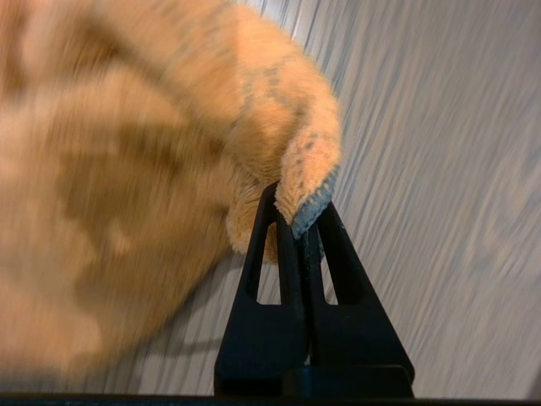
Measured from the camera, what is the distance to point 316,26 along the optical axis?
0.585ft

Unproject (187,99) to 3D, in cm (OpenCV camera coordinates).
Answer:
(-3.2, -4.0, 13.9)

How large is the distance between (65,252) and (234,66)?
0.11 m

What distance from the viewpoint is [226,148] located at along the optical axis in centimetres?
14.4

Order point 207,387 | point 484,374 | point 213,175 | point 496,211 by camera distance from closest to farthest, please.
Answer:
point 213,175
point 207,387
point 496,211
point 484,374

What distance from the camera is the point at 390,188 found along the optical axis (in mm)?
209

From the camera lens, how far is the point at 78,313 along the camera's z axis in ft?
0.55

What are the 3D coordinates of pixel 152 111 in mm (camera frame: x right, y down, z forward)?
(-47, -37, 144)

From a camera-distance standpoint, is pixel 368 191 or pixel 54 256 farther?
pixel 368 191

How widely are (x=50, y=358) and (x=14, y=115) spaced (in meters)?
0.11

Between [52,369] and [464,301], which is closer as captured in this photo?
[52,369]

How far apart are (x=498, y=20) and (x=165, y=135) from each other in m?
0.19

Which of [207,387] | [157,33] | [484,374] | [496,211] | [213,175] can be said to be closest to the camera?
[157,33]

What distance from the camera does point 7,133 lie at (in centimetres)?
13.8

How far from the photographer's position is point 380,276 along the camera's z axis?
22.1cm

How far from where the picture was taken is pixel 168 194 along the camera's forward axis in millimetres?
160

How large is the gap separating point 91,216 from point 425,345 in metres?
0.22

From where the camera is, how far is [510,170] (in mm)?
228

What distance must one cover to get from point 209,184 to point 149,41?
6.0 cm

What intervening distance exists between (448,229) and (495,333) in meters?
0.10

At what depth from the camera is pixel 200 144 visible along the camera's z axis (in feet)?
0.49

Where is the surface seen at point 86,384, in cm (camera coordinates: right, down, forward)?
(-9.2, 9.1, 17.7)

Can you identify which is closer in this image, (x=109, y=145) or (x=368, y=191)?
(x=109, y=145)
